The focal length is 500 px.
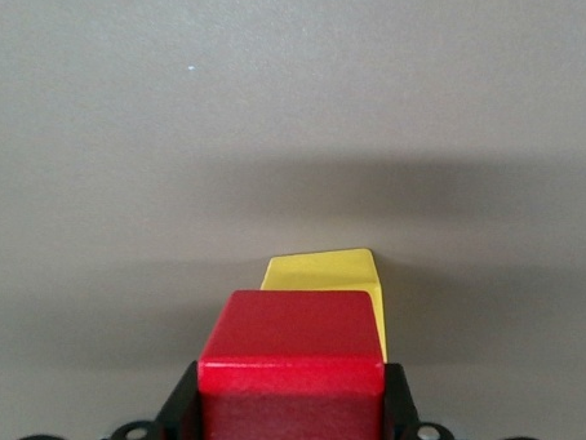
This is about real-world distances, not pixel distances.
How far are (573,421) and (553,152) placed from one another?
14.7 centimetres

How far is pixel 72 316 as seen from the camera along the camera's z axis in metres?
0.26

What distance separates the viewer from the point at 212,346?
0.455 feet

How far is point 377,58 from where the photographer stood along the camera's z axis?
217mm

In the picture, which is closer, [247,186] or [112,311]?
[247,186]

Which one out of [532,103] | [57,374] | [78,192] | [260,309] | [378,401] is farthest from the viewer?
[57,374]

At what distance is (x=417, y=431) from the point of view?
0.12 m

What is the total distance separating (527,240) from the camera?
235 millimetres

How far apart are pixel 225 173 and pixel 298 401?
0.13 meters

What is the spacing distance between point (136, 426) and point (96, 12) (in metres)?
0.18

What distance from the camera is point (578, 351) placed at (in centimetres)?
24.9

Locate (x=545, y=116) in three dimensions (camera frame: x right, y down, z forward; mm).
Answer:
(115, -47, 218)

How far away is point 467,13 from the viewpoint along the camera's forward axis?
0.684ft

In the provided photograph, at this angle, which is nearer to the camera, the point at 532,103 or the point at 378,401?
the point at 378,401

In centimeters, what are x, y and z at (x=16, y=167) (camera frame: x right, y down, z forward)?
(-12.9, -2.5, 24.1)

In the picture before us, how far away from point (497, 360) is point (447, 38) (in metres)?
0.16

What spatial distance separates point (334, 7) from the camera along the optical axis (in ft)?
0.70

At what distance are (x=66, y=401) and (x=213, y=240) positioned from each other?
12.1cm

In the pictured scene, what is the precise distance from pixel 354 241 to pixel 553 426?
0.15 metres

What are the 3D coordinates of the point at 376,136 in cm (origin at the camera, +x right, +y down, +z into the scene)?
(3.8, -3.8, 22.6)

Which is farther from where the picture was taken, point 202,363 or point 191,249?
point 191,249

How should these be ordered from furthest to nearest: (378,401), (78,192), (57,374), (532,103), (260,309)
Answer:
1. (57,374)
2. (78,192)
3. (532,103)
4. (260,309)
5. (378,401)

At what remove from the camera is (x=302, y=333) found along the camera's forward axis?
14.3 cm
